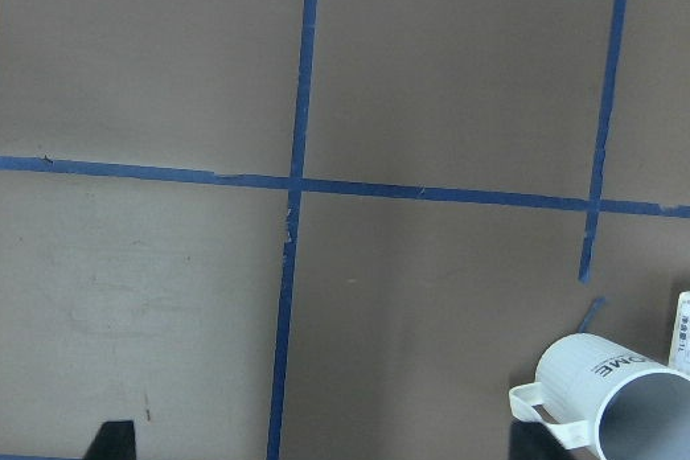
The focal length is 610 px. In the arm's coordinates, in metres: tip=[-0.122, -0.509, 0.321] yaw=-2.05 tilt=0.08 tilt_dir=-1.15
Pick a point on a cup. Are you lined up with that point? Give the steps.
Cup: at (606, 389)
Spot straight below the gripper: (268, 268)
Error right in the image ~ 0.223 m
Error up in the image ~ -0.075 m
Image right, in the arm's axes = (cos(yaw), sin(yaw)) = (cos(-2.05), sin(-2.05)) = (-0.461, -0.887)
Image up, in the arm's axes = (-sin(yaw), cos(yaw)) = (0.887, -0.461)
Move = error right * image right + error up * image up = 0.223 * (-0.461, -0.887) + (-0.075) * (0.887, -0.461) = (-0.169, -0.163) m
New position = tip + move = (-0.122, -0.509) + (-0.169, -0.163) = (-0.291, -0.672) m
Length of the move = sqrt((-0.169)**2 + (-0.163)**2) = 0.235 m
Lined up (within 0.02 m)? 0.235 >= 0.02, so no
